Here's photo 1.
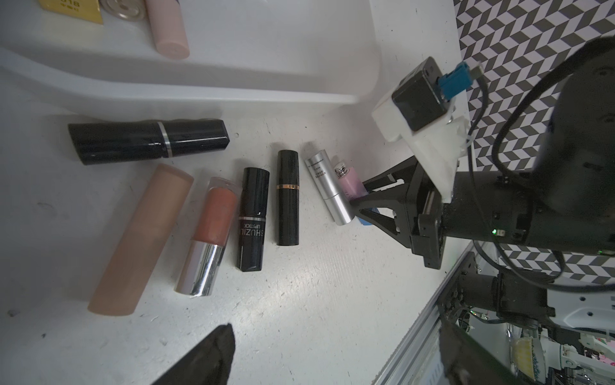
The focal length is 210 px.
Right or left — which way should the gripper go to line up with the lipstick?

left

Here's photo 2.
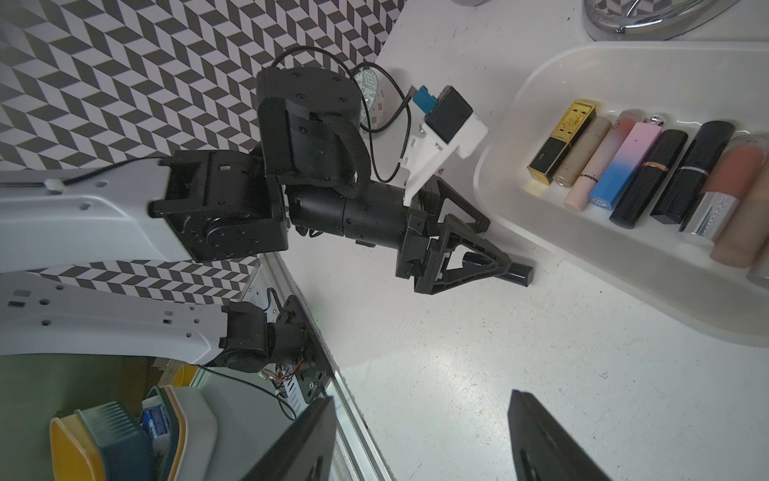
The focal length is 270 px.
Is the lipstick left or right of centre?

right

